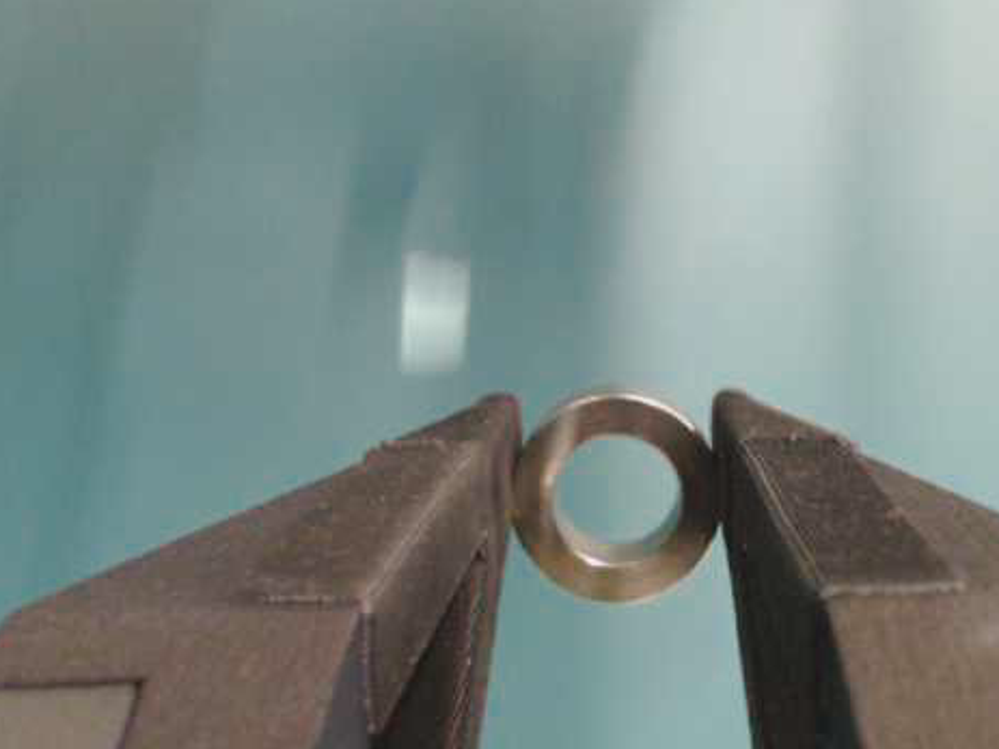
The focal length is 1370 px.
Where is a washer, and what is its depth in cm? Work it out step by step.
Location: (616, 577)
Opposite edges: (614, 393), (614, 601)
Size in pixels = 601 - 393 = 208 px
Real size: about 2.4 cm
Depth = focal length * real size / size in pixels = 1370 * 2.4 / 208 = 15.8 cm
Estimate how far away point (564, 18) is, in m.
0.296
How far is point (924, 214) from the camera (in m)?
0.289
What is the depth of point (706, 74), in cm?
29.6
